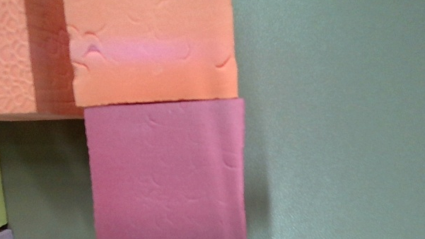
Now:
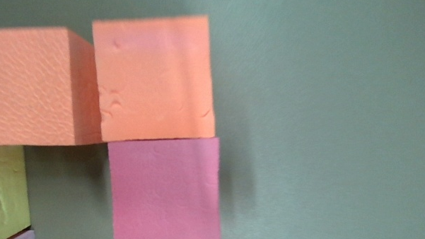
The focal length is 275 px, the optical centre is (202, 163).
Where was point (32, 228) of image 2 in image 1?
[9, 227]
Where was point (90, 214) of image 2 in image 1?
[78, 211]
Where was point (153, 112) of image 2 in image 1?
[148, 63]
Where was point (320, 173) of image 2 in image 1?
[373, 156]
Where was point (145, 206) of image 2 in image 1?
[138, 200]
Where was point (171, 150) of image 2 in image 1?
[174, 118]
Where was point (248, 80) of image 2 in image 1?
[277, 34]
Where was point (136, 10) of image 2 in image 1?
out of view
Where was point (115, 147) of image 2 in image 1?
[94, 115]
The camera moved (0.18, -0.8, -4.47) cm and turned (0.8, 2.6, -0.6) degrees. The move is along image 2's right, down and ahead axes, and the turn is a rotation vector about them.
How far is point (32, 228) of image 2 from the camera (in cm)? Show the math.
In image 1: (9, 227)
Lens distortion: small
Without the rotation = (9, 227) rotated by (-0.8, -2.6, 0.6) degrees = (-12, 231)
Parallax in x = -12 - 32 = -44 px
Pixels from centre = -12 - 202 = -214 px
Depth = (focal length * move right - pixels from centre * move ahead) / parallax = (275 * 0.18 - (-214) * (-4.47)) / (-44) = (49.5 - 956.58) / (-44) = -907.08 / (-44) = 20.6 cm
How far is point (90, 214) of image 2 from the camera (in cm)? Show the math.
In image 1: (78, 211)
Lens distortion: small
Without the rotation = (78, 211) rotated by (-0.8, -2.6, 0.6) degrees = (62, 215)
Parallax in x = 62 - 90 = -28 px
Pixels from centre = 62 - 202 = -140 px
Depth = (focal length * move right - pixels from centre * move ahead) / parallax = (275 * 0.18 - (-140) * (-4.47)) / (-28) = (49.5 - 625.8) / (-28) = -576.3 / (-28) = 20.6 cm
